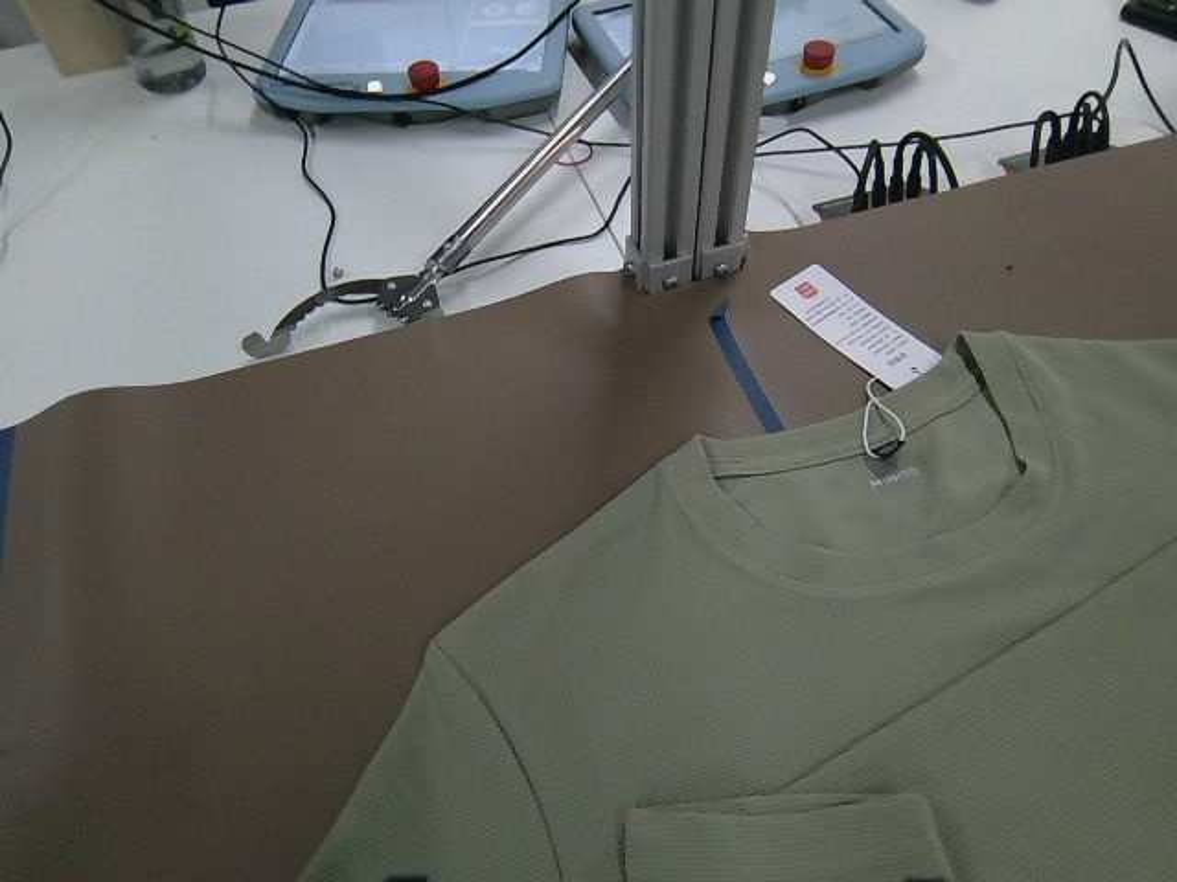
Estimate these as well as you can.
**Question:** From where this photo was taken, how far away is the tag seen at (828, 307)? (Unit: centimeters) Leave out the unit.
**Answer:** 50.1

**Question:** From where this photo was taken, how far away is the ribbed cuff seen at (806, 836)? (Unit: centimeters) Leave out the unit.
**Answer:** 33.0

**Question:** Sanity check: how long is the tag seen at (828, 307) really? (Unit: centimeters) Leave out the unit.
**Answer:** 9.5

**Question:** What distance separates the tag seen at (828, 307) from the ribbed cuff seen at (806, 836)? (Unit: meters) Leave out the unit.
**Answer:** 0.294

